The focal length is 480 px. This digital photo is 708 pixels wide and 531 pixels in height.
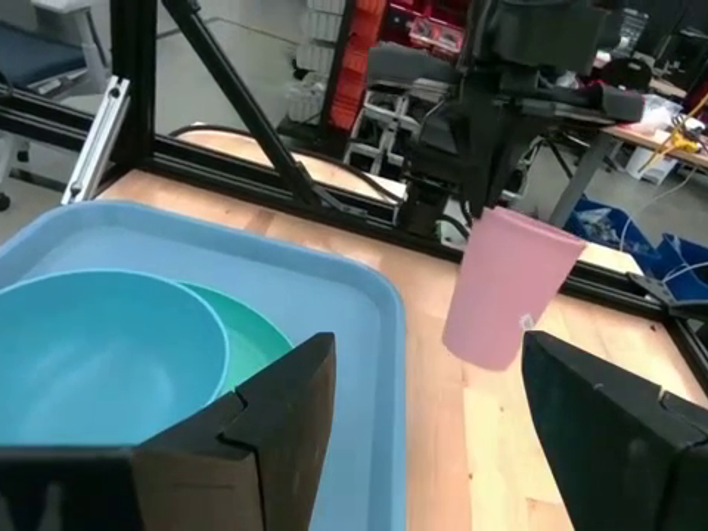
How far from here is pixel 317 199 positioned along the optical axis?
0.589m

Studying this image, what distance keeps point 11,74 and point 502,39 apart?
178.3cm

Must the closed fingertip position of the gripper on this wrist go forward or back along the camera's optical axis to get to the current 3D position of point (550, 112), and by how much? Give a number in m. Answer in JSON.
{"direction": "forward", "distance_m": 0.181}

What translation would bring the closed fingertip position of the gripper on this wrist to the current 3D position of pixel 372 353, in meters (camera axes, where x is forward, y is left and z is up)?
(0.334, -0.001, -0.062)

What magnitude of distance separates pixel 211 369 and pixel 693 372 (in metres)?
0.550

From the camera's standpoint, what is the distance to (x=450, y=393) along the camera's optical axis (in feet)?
1.405

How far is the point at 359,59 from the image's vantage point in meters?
2.400

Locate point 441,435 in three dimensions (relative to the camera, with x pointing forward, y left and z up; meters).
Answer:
(0.387, -0.073, -0.140)

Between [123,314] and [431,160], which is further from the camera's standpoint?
[431,160]

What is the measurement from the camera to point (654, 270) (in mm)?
2462

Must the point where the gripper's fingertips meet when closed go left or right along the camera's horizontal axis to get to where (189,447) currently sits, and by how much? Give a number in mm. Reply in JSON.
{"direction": "left", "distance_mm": 37}

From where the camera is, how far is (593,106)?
0.297 metres

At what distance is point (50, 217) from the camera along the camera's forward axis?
0.453m

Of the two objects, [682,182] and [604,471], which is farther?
[682,182]

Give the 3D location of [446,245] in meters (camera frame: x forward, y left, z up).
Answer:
(0.599, -0.117, 0.025)

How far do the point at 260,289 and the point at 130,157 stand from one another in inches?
10.18

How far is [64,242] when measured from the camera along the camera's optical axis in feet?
1.513

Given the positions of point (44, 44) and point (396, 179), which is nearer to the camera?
point (44, 44)

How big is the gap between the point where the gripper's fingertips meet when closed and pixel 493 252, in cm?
21.2

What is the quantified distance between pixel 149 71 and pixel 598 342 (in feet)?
1.966

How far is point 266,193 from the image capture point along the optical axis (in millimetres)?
595

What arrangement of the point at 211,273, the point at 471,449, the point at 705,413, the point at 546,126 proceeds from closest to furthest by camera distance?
1. the point at 705,413
2. the point at 546,126
3. the point at 471,449
4. the point at 211,273

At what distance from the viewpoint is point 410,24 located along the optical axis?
80.89 inches

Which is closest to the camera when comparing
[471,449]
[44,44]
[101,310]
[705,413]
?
[705,413]

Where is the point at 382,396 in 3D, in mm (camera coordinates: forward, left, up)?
(394, -24, -108)

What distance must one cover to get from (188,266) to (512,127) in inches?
13.04

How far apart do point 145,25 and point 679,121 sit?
2175mm
